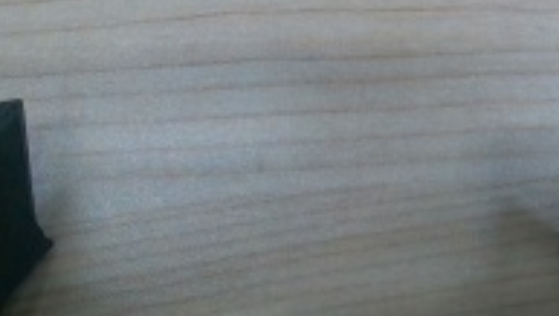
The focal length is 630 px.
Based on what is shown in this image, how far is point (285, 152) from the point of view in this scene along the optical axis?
0.10 meters

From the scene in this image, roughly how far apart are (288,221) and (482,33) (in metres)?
0.05

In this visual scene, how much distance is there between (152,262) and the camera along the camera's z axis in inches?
3.80

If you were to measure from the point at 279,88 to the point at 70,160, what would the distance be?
3.7 cm

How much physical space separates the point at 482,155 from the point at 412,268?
2.3 centimetres

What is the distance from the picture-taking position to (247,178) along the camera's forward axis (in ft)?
0.34

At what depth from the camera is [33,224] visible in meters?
0.09

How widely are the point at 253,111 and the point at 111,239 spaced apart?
3.1cm

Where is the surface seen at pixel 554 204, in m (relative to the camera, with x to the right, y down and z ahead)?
(0.044, 0.007, 0.105)

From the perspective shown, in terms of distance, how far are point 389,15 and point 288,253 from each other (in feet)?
0.16

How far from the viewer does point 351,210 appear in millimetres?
102

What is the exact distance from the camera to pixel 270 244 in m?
0.10

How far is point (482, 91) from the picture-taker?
11.2cm

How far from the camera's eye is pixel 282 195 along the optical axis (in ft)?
0.33

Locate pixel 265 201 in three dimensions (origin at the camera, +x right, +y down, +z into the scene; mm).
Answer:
(-2, 7, 101)

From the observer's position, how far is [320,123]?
0.11 metres

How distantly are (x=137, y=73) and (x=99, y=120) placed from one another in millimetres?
11

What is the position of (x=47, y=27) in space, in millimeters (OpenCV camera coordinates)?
(-42, -24, 111)
